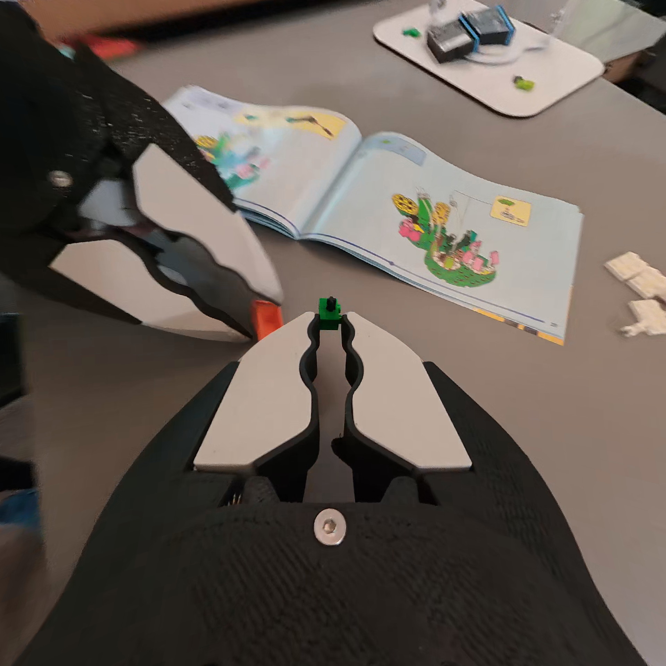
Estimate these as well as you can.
foreground pick, point (x=501, y=29) vs point (x=471, y=179) = point (x=471, y=179)
foreground pick, point (x=170, y=73) vs point (x=78, y=381) = point (x=78, y=381)
foreground pick, point (x=36, y=184) vs point (x=403, y=258) = point (x=36, y=184)
point (x=640, y=583) distance from point (x=403, y=258) (centimetres) = 20.7
distance between point (x=36, y=184) and point (x=471, y=179) (centimetres) = 27.5
dist point (x=501, y=29) to point (x=170, y=73) (centimetres) = 35.5
point (x=640, y=583) camera depth (centimetres) = 13.1
